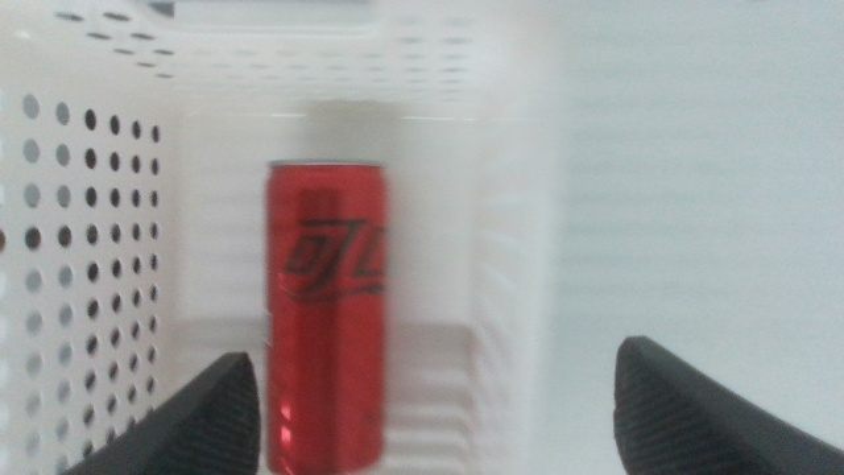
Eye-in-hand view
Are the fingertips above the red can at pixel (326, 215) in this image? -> No.
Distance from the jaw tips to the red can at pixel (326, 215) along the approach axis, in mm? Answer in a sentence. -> Looking down the gripper's axis, the fingertips are behind the red can at pixel (326, 215) by 126 mm.
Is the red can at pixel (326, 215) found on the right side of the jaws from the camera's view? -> No.
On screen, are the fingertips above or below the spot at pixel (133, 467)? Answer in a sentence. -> In the shot, the fingertips are above the spot at pixel (133, 467).
